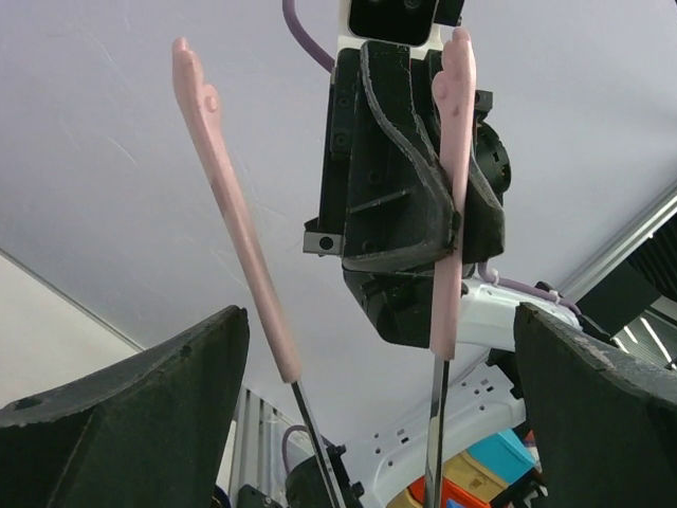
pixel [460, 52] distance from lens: 5.0 inches
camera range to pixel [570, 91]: 25.7 inches
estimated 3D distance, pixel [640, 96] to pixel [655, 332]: 151.2 inches
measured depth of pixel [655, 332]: 143.4 inches
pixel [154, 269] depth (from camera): 27.0 inches
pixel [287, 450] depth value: 28.4 inches
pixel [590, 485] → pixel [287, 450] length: 27.5 inches
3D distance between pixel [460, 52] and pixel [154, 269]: 25.1 inches
